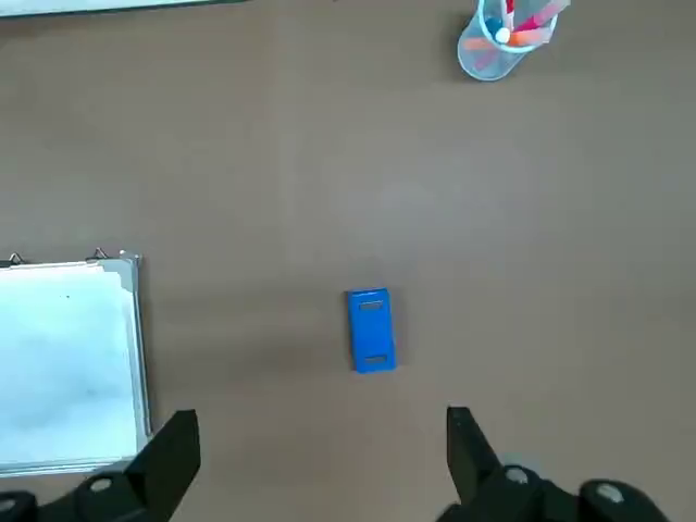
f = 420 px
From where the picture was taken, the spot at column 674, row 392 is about 58.5 cm away.
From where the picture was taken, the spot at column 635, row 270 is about 57.5 cm away.
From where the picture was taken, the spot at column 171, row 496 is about 11.8 cm away.
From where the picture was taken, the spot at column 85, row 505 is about 9.0 cm away.
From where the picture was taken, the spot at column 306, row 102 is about 56.5 cm away.
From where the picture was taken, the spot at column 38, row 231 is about 57.7 cm away.
